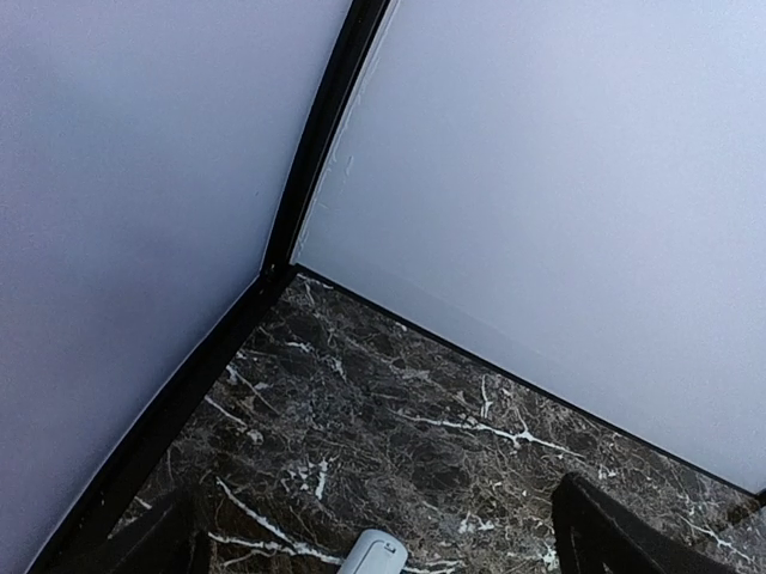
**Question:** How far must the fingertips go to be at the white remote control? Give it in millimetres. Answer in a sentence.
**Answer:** The white remote control lies roughly 247mm from the fingertips.

